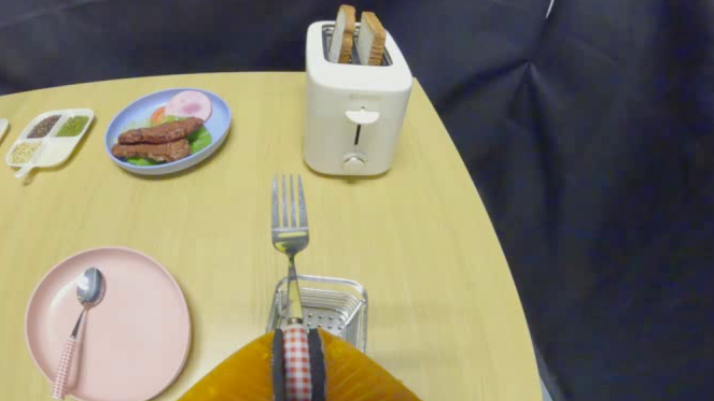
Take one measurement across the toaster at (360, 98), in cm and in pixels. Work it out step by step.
True size ≈ 11.5 cm
Endpoints: (307, 97), (407, 99)
Apparent size = √((407 - 307)² + (99 - 97)²) = 100 px
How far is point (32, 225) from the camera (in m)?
0.374
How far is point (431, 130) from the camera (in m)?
0.568
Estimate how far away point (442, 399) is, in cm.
25.2
